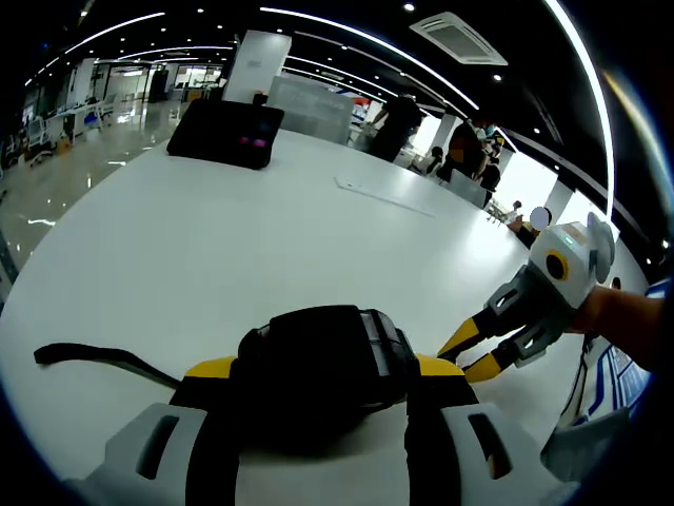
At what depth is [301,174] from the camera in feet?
1.51

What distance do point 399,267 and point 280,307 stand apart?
0.599 ft

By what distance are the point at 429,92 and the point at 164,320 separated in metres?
6.39

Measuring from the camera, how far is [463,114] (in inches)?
162.76

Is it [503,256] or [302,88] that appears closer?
[503,256]

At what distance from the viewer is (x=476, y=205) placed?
1413mm

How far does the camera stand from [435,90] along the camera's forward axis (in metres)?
3.88

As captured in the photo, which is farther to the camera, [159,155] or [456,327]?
[159,155]

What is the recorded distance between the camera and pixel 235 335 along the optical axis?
0.15m

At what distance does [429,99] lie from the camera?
4689mm

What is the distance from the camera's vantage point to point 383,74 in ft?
13.62

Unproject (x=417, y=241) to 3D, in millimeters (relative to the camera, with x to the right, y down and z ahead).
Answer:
(161, -25, 394)

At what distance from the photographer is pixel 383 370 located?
72 millimetres

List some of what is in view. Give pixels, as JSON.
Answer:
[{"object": "dark strap", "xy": [93, 353]}]

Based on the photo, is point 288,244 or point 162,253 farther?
point 288,244

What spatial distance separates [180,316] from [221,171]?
0.31m

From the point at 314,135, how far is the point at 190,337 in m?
1.16

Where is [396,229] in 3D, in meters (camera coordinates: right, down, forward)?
(0.122, -0.049, 0.404)
